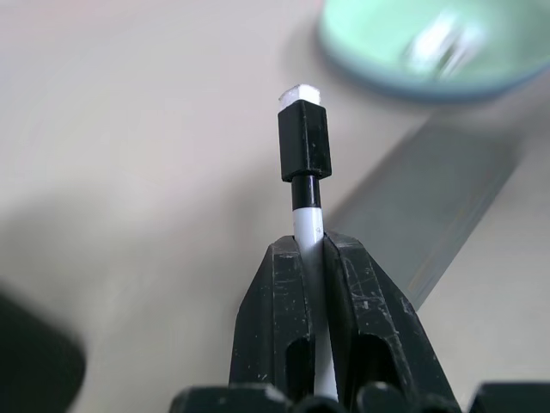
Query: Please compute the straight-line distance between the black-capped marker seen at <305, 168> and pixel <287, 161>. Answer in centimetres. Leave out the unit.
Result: 0.9
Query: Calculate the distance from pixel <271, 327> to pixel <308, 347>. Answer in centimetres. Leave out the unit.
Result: 0.7
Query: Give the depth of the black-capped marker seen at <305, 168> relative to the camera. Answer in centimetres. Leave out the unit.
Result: 10.1
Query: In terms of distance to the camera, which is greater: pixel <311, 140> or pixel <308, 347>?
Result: pixel <311, 140>
